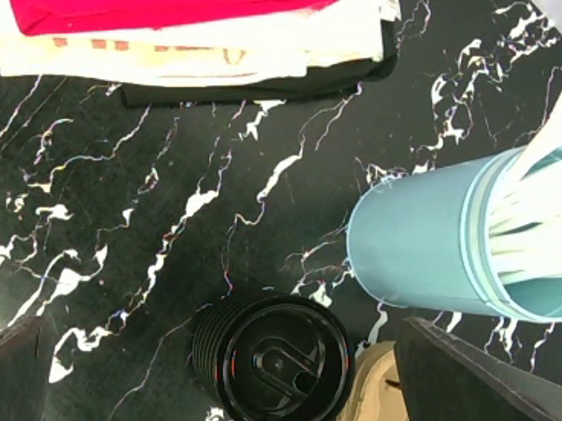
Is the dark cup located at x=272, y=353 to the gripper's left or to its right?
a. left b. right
b
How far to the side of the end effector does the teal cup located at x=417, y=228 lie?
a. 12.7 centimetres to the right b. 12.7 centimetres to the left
a
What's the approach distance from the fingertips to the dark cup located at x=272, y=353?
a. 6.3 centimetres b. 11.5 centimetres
b
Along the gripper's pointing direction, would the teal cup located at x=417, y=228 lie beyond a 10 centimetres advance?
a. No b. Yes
b
